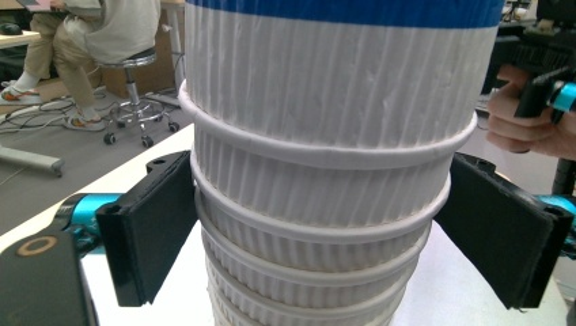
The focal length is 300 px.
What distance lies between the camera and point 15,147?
162.0 cm

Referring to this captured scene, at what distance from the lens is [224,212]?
0.062 metres

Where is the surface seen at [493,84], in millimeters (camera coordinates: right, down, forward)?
(189, -72, 269)

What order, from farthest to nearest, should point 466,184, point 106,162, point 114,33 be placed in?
1. point 106,162
2. point 114,33
3. point 466,184

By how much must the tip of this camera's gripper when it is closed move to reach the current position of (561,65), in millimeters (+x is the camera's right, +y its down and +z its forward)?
(193, -80, 104)

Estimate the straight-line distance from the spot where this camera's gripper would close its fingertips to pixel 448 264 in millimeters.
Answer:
282

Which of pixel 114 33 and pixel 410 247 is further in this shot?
pixel 114 33

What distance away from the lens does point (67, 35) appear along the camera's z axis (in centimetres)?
144.0

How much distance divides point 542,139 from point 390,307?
0.284m

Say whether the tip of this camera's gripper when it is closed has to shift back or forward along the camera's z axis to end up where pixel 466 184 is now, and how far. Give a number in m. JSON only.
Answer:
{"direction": "back", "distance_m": 0.031}

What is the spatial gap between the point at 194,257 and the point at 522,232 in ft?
0.966

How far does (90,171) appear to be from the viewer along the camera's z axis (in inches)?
57.82

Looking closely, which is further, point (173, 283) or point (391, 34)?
point (173, 283)

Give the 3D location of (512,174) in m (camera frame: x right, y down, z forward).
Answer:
(1.278, 0.066, 1.664)

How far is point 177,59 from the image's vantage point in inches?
80.57

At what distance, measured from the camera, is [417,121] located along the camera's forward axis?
0.155ft

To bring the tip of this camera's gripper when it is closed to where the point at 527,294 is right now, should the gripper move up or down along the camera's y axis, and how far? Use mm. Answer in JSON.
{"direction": "down", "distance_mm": 22}

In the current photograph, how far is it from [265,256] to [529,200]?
0.201 ft

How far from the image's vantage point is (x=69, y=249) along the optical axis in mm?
61

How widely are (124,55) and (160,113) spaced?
479mm

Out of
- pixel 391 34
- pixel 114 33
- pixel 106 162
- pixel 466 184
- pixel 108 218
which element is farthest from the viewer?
pixel 106 162

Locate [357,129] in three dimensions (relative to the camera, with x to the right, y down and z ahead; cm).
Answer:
(1.1, -0.5, 4.6)

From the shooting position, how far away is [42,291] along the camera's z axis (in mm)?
50

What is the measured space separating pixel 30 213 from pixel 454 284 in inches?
60.09

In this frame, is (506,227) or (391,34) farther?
(506,227)

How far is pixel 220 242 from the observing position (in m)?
0.068

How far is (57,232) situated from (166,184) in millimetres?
25
